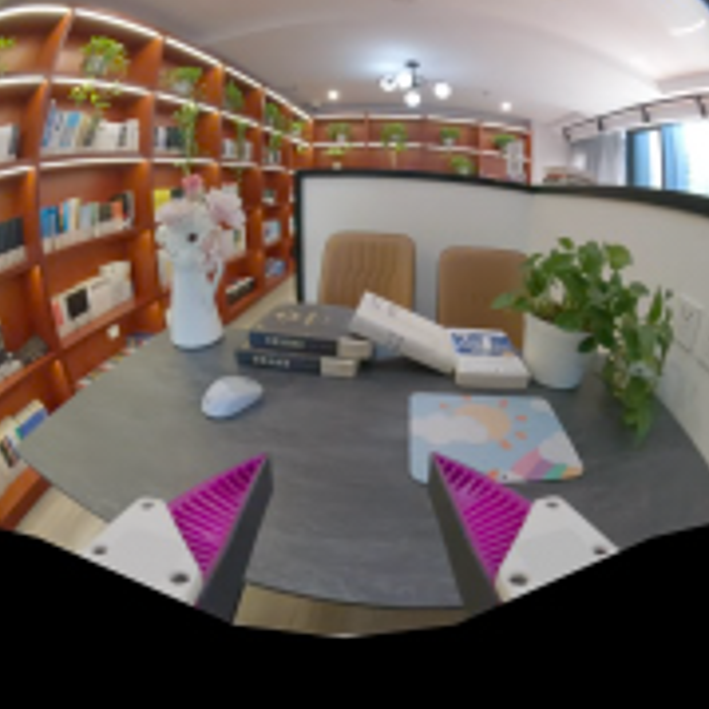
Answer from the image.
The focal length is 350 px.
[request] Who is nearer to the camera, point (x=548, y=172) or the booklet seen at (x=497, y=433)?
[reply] the booklet seen at (x=497, y=433)
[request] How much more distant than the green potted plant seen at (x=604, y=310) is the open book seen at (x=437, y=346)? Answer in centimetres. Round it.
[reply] around 20cm
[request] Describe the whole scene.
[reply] A gripper with magenta ribbed pads reaches toward a grey table with books, a mouse, a patterned mat, a vase of pink flowers and a leafy plant. Two chairs stand behind the table in front of a white partition. Wooden shelves filled with books and plants line the room, with lights on the ceiling.
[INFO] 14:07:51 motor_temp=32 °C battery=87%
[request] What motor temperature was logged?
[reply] The logged motor temperature was 32 °C.
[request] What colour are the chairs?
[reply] Tan brown
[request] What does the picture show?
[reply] A two-fingered gripper faces a dark grey table holding books, a computer mouse, a mouse pad, a vase of flowers and a potted plant.
